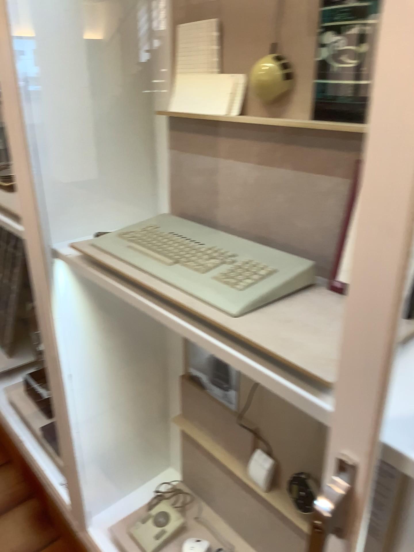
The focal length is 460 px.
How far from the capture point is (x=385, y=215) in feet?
1.84

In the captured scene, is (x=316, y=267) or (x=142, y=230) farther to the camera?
(x=142, y=230)

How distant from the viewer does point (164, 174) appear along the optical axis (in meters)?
1.29

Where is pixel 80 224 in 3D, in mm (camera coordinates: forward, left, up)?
(1218, 334, 121)

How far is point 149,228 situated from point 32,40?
18.7 inches

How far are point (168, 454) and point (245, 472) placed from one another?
832mm

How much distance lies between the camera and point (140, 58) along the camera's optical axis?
116 centimetres

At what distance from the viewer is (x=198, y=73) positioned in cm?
101

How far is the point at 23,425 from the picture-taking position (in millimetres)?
1992

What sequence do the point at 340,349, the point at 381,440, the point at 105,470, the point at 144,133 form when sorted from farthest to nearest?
the point at 105,470 → the point at 144,133 → the point at 381,440 → the point at 340,349

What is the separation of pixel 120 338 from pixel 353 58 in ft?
2.71

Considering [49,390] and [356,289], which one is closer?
[356,289]

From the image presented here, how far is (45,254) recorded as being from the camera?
1.16 meters

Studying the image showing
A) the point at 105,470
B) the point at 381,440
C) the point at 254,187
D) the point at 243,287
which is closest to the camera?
the point at 381,440

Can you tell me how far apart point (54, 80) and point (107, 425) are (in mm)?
1026

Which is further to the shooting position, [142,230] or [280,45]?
[142,230]

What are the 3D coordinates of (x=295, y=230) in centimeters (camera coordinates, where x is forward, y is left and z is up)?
(94, -18, 8)

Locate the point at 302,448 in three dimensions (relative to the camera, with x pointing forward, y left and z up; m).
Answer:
(1.15, -0.24, -0.45)

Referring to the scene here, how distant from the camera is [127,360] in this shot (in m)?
1.30

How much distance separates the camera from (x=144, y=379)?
4.63ft

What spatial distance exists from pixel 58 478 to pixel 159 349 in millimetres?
1120

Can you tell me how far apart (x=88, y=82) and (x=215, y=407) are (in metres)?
0.84

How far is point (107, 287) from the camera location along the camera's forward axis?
0.93 m
